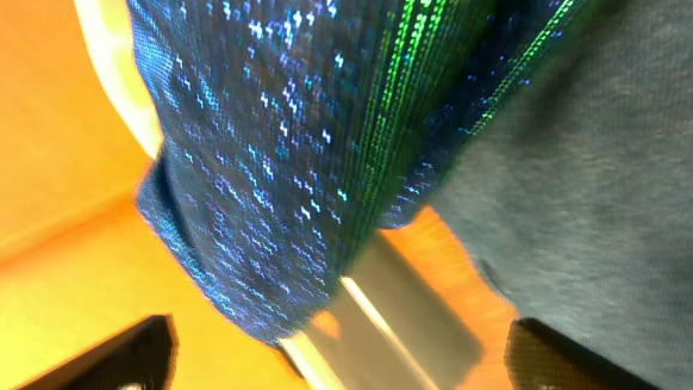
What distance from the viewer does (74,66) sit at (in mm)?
455

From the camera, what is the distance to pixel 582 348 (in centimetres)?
7.3

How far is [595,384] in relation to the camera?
64 millimetres

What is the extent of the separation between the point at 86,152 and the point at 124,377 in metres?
0.627

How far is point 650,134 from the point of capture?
4.18 inches

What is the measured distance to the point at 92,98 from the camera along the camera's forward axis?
1.662ft

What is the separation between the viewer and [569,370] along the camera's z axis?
7.1cm

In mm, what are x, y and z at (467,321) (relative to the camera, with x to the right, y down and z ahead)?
(88, 92, 283)

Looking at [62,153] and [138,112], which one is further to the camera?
[62,153]

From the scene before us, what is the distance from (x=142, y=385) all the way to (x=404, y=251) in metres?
0.236

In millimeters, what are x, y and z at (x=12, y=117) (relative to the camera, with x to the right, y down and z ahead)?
(-408, -94, 461)

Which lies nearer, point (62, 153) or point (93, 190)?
point (62, 153)

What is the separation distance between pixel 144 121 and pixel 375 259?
8.34 inches

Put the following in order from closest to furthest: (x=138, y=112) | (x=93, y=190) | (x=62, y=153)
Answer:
1. (x=138, y=112)
2. (x=62, y=153)
3. (x=93, y=190)

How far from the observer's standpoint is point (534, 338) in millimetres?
84

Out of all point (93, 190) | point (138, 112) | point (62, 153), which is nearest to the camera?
point (138, 112)

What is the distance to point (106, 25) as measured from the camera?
0.563ft

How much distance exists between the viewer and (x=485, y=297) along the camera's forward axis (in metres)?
0.258

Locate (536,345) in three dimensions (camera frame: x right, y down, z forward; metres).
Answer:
(0.041, 0.032, 0.083)

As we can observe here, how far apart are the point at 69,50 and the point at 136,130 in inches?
13.75
